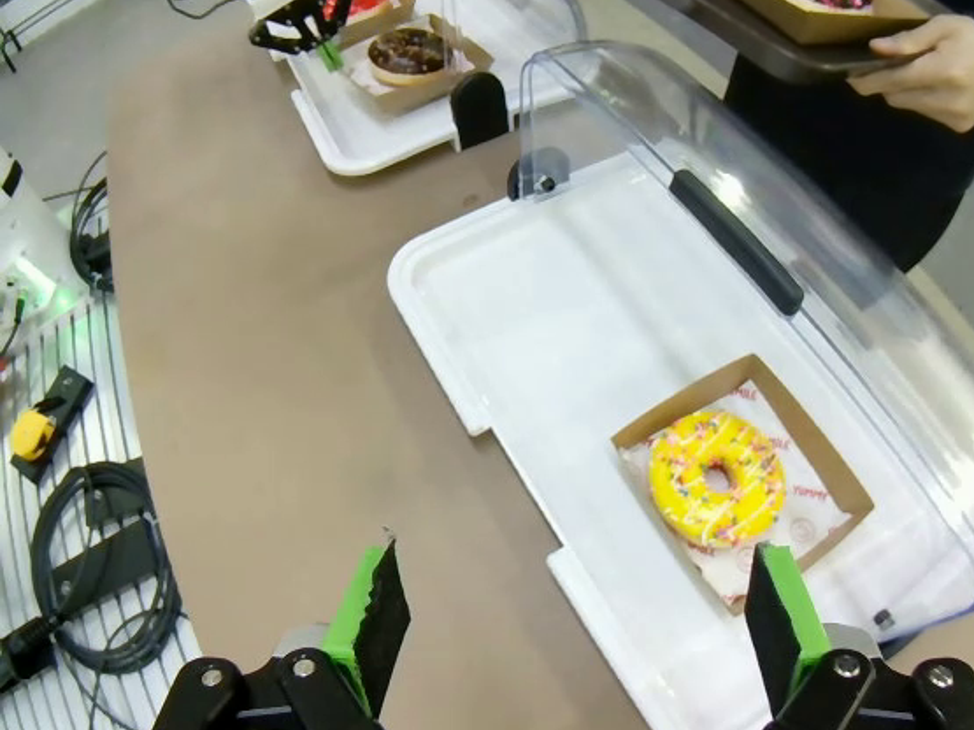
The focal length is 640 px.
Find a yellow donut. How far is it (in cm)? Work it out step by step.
Pixel: (704, 441)
Opposite edges: (687, 416), (744, 540)
Size in the image = sqrt((744 - 687)^2 + (540 - 416)^2) = 136 px
Actual size: about 9.1 cm
Distance from the camera = focal length * actual size / size in the image = 640 * 9.1 / 136 = 42.8 cm
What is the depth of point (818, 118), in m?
0.56
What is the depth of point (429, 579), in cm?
40.7
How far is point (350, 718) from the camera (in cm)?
7.9
